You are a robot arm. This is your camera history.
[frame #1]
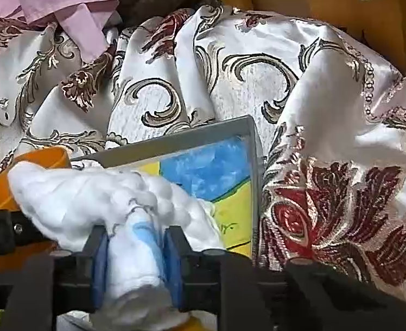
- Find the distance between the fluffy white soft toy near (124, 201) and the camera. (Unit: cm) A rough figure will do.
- ~14 cm.
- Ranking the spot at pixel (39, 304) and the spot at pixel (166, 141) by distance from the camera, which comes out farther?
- The spot at pixel (166, 141).
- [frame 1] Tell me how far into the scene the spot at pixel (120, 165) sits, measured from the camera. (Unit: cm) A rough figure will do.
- ~30 cm.
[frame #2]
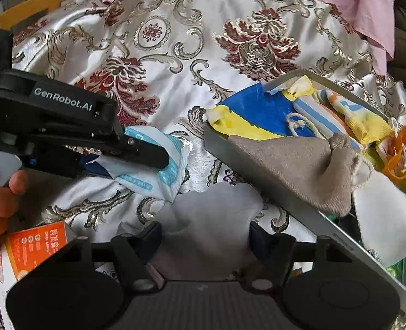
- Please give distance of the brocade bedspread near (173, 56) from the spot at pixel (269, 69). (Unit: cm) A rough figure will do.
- ~18 cm.
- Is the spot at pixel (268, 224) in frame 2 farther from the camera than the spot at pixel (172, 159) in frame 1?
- Nope.
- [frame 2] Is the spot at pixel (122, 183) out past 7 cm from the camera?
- Yep.
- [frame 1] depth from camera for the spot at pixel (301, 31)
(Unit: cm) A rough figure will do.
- ~29 cm.
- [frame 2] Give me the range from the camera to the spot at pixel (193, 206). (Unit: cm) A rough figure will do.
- ~16 cm.
